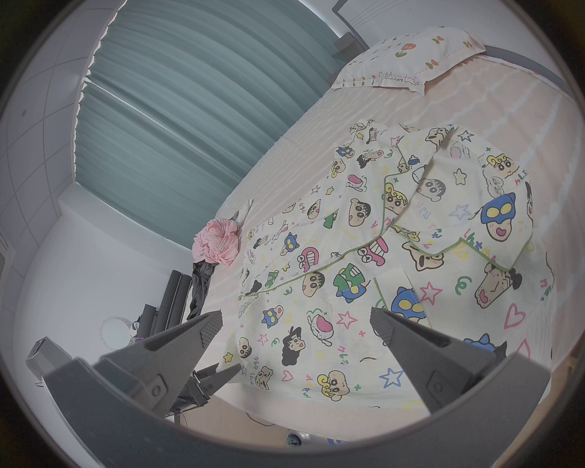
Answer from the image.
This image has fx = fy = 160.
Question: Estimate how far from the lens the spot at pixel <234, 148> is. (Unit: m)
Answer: about 1.386 m

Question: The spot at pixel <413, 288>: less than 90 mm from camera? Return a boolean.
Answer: false

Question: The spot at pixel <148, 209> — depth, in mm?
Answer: about 1754 mm

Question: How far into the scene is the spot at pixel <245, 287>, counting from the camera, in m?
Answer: about 0.383 m

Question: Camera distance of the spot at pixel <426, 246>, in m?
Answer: about 0.146 m

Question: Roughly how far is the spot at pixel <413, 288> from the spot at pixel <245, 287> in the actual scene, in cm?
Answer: about 35.7 cm

